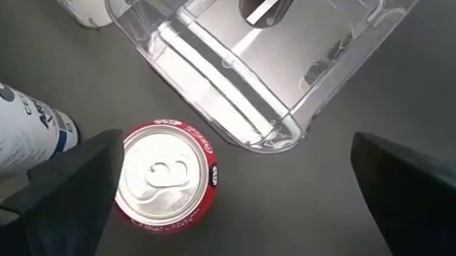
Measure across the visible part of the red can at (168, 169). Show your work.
Actual size ≈ 6.1 cm
Opposite edges: (160, 231), (176, 120)
Apparent size = sqrt((176 - 160)^2 + (231 - 120)^2) = 112 px
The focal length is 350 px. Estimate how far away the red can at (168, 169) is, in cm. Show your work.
Distance from the camera = focal length * actual size / apparent size = 350 * 6.1 / 112 = 19.1 cm
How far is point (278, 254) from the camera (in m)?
0.301
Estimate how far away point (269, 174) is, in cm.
31.8
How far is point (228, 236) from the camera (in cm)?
30.3
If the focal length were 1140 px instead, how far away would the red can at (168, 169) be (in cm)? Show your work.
Distance from the camera = focal length * actual size / apparent size = 1140 * 6.1 / 112 = 62.1 cm
